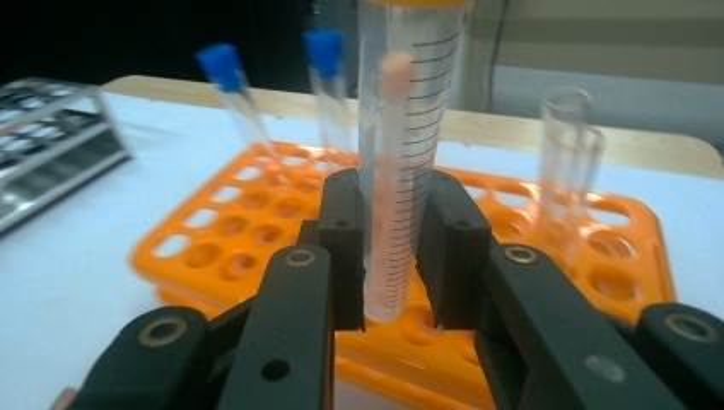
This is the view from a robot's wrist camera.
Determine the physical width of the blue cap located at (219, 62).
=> Around 18 millimetres across.
